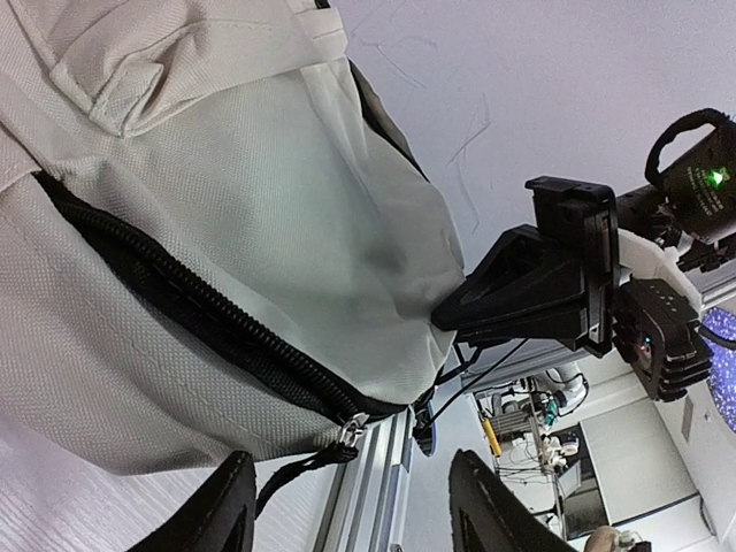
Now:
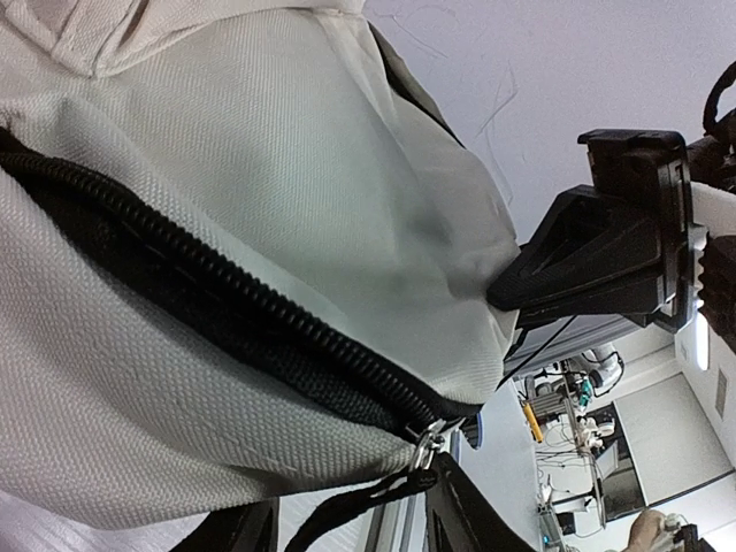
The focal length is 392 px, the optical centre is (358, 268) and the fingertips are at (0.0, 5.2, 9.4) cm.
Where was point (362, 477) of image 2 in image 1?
[305, 447]
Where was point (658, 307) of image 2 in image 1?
[582, 334]
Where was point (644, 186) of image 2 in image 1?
[573, 233]
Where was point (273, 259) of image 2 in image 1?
[252, 287]
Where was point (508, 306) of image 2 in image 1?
[447, 327]
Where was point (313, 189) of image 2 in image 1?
[286, 229]
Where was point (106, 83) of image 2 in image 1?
[131, 142]
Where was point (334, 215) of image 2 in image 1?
[301, 251]
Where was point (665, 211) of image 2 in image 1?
[590, 254]
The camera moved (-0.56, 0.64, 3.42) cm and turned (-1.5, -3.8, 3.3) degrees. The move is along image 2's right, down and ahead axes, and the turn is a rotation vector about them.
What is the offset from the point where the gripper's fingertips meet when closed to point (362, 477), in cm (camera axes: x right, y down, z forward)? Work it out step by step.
In image 1: (305, 447)
Lens distortion: significant, but it mostly cancels in the depth
With the camera's turn undone = (305, 447) rotated by (1.5, 3.8, -3.3) degrees = (342, 436)
Parallax in y = 436 − 477 = -41 px
Pixels from centre = 436 − 268 = 168 px
Depth = (focal length × move down − pixels from centre × move ahead) ÷ parallax = (392 × 0.64 − 168 × 3.42) ÷ (-41) = (250.88 − 574.56) ÷ (-41) = -323.68 ÷ (-41) = 7.9 cm
Right of the camera ≈ 0.1 cm
Down from the camera ≈ 4.7 cm
From the fingertips = (right, down, depth) − fingertips = (0.1, 4.7, 7.9) − (0.0, 5.2, 9.4) = (0.1, -0.5, -1.5) cm
Between the fingers? maybe
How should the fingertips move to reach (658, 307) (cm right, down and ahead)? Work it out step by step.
In image 1: (582, 334)
Lens distortion: too large to triangulate
Estimated depth ≈ 14.5 cm
Right of the camera ≈ 14.0 cm
Down from the camera ≈ 1.8 cm
From the fingertips = (right, down, depth) − fingertips = (14.0, 1.8, 14.5) − (0.0, 5.2, 9.4) = (14.0, -3.4, 5.1) cm
Between the fingers? no
